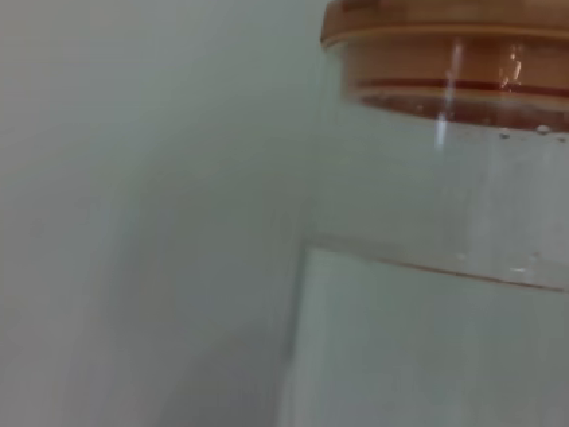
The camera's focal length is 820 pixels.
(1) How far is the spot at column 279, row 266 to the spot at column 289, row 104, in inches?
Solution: 3.5 inches.
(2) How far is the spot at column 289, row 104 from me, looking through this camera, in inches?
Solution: 17.2 inches.
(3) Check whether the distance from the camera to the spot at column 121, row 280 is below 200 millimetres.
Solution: No.
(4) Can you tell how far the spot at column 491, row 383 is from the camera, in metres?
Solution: 0.294 metres.
